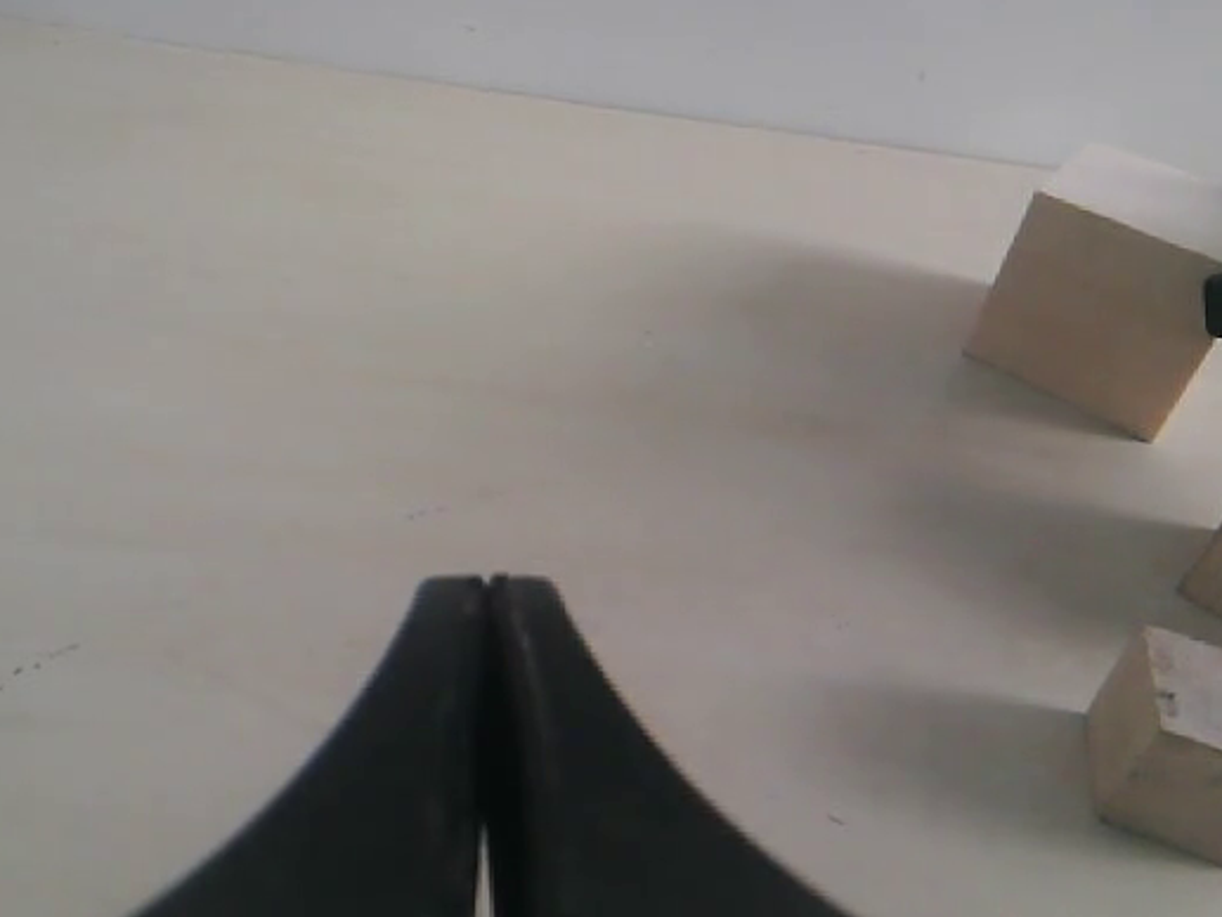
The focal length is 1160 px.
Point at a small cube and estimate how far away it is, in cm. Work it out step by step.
Pixel: (1168, 707)
Edge pixels: (1166, 632), (1166, 842)
Size in the image = 842 - 632 = 210 px
True size ≈ 5.5 cm
Distance = focal length * true size / size in the image = 1160 * 5.5 / 210 = 30.4 cm
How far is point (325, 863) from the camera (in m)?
0.069
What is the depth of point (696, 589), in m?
0.372
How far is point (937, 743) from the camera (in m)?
0.334
